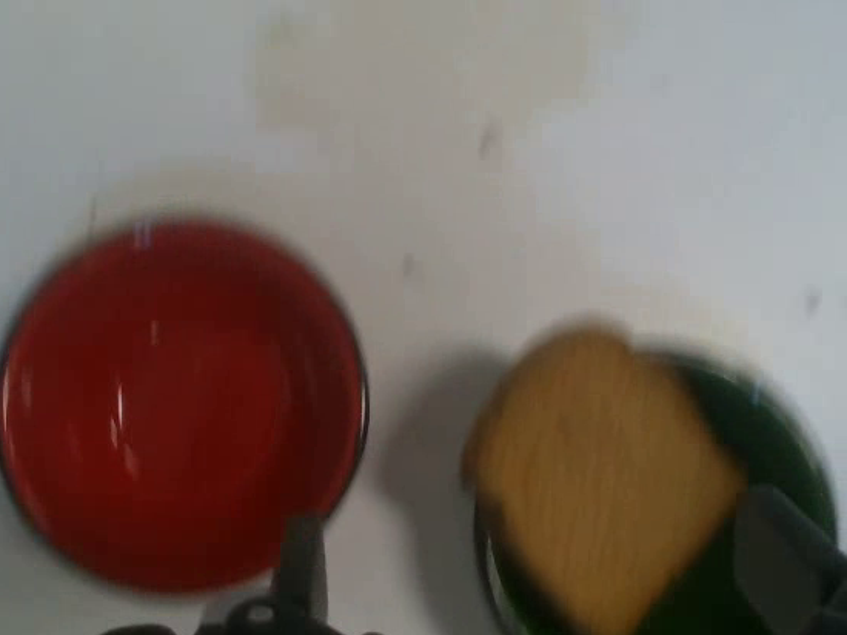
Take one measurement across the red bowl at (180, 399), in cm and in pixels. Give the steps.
Actual size ≈ 16.4 cm
Opposite edges: (46, 538), (311, 273)
Size in pixels = √((311 - 46)² + (538 - 273)²) = 375 px
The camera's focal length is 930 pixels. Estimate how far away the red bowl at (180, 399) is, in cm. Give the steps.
Distance = focal length × actual size / size in pixels = 930 × 16.4 / 375 = 40.7 cm
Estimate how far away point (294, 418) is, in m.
0.438
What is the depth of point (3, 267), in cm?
45.0
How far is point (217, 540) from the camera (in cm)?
42.0
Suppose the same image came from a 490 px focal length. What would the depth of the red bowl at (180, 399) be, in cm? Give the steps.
Distance = focal length × actual size / size in pixels = 490 × 16.4 / 375 = 21.4 cm
